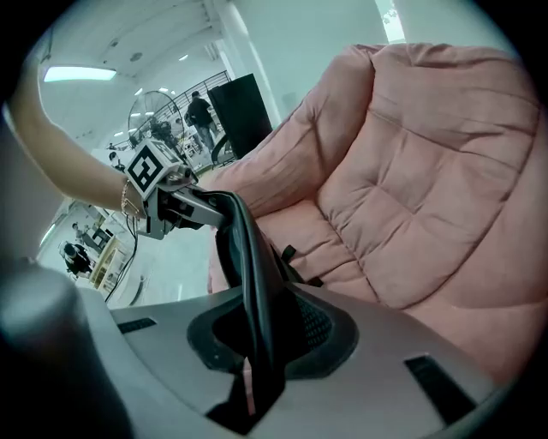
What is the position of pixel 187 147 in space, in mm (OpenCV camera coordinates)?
(-2296, -1856, 2734)

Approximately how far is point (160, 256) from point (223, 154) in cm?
148.5

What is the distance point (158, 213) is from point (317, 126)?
0.416 metres

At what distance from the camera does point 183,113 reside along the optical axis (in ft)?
7.917

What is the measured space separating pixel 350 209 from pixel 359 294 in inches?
7.53

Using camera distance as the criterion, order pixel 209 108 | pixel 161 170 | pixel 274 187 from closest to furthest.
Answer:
pixel 161 170
pixel 274 187
pixel 209 108

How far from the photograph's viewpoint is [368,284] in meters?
0.215

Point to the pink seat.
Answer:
[428,172]

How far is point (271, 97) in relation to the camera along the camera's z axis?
138.7 centimetres

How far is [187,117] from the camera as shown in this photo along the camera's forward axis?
230.9 cm

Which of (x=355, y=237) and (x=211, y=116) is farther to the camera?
(x=211, y=116)

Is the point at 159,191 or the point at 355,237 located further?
the point at 355,237

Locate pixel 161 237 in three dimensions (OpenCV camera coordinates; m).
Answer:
(-0.213, 0.036, 0.195)

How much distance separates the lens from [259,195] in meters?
0.361

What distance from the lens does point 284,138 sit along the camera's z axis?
0.333 m

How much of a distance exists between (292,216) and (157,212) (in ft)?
1.041

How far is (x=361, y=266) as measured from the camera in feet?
0.796

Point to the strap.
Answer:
(247,257)

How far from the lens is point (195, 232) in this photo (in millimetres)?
1247
